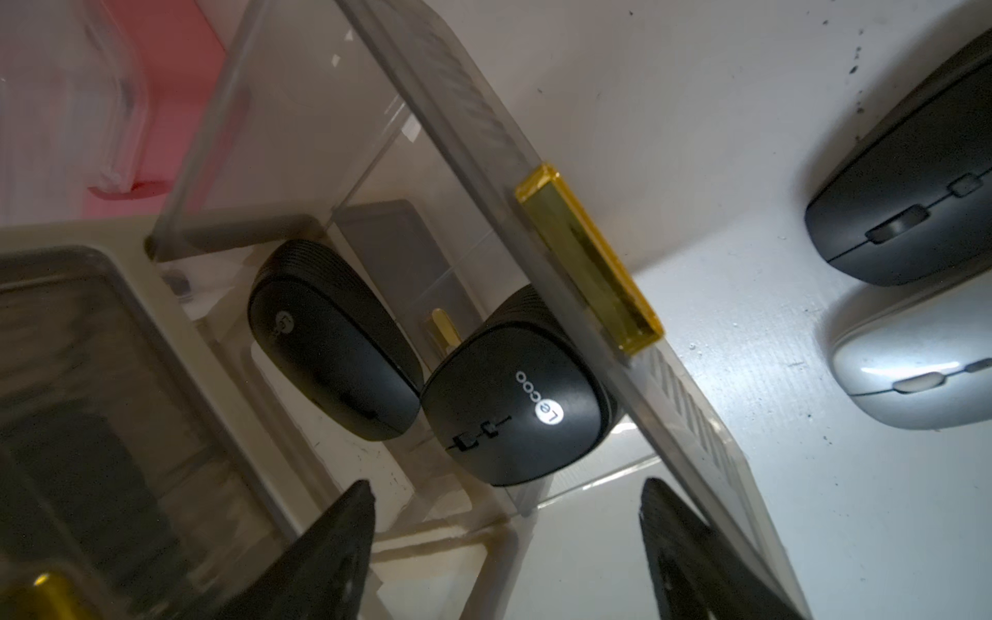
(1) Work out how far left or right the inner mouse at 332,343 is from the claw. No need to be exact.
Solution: Left by 7 centimeters.
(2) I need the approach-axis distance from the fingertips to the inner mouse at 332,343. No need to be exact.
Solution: 6 centimeters.
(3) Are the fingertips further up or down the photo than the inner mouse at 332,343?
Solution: Down.
